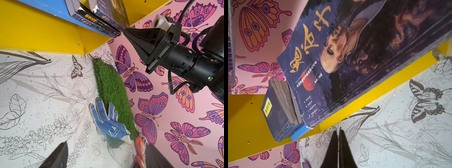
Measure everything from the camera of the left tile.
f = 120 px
The left/right gap between the gripper fingers and the old-man portrait at column 115, row 4 measures 2.8cm right.
The left/right gap between the gripper fingers and the blue dotted glove at column 108, row 122 measures 1.3cm right.
As shown by the wrist cam, the gripper reaches the old-man portrait at column 115, row 4 in aim by moving up.
